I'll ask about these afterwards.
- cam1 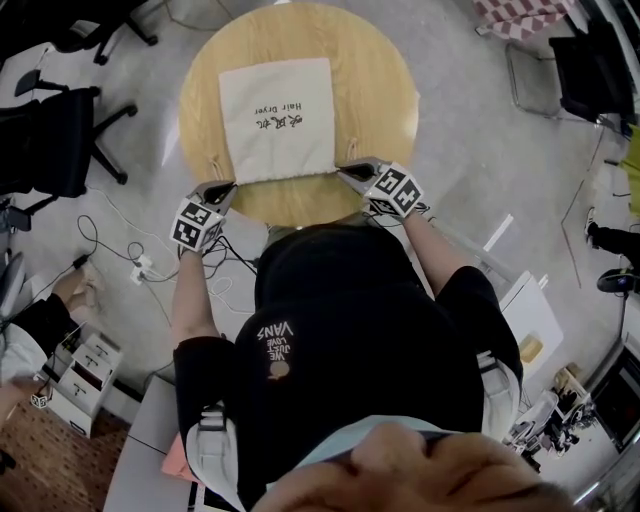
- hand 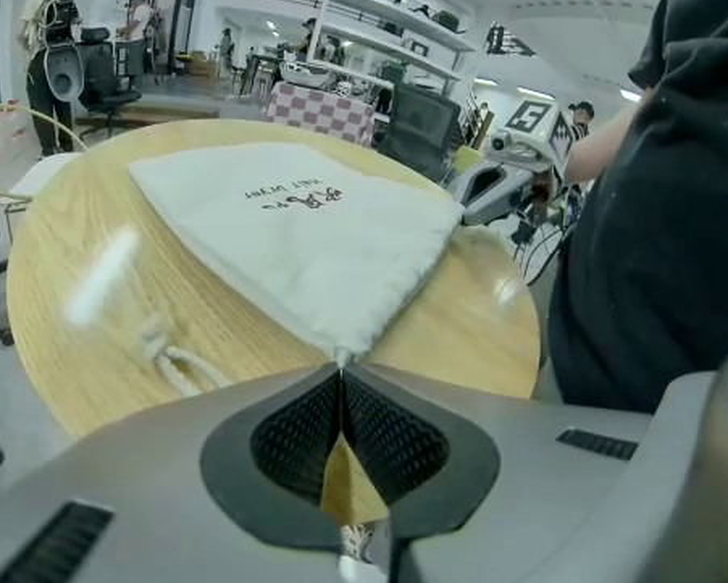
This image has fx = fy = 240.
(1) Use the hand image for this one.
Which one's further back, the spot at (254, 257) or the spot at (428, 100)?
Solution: The spot at (428, 100)
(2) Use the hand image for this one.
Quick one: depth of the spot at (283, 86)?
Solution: About 1.028 meters
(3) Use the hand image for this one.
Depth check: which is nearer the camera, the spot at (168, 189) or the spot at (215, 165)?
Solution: The spot at (168, 189)
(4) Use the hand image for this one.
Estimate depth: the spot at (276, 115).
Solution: About 1.140 meters
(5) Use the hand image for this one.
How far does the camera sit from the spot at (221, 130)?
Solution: About 0.309 meters
